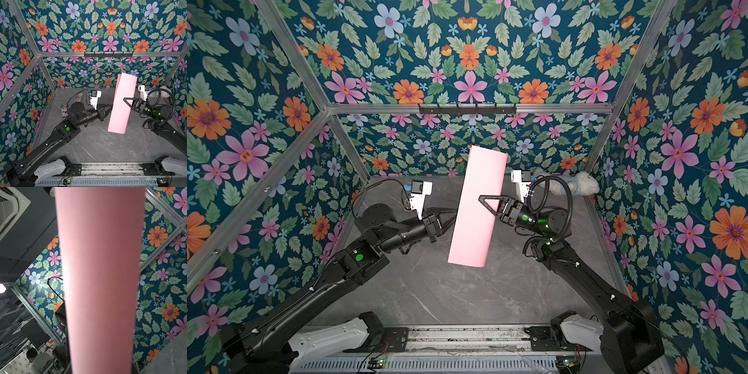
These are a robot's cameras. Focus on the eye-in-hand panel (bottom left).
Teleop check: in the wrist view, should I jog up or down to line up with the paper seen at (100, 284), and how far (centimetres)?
up by 6.0 centimeters
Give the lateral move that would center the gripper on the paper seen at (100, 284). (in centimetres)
right by 0.1 centimeters
